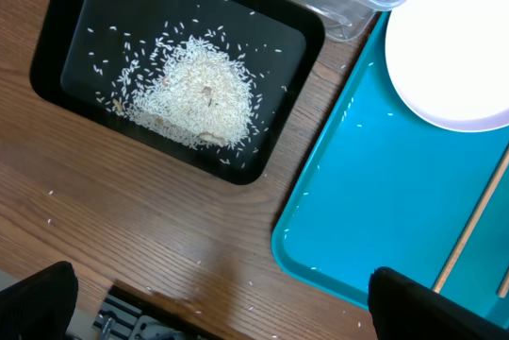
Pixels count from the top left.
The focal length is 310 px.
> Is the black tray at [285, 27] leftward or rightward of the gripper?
right
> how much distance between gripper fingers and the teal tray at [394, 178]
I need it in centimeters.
32.2
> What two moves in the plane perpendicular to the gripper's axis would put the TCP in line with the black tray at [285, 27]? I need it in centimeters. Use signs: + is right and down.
(6.5, -6.6)
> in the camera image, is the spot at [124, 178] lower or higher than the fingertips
higher
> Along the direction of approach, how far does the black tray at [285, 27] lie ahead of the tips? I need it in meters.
0.290
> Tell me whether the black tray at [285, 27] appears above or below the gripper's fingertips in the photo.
above
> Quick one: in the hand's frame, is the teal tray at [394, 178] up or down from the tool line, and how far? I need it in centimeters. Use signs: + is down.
9.0
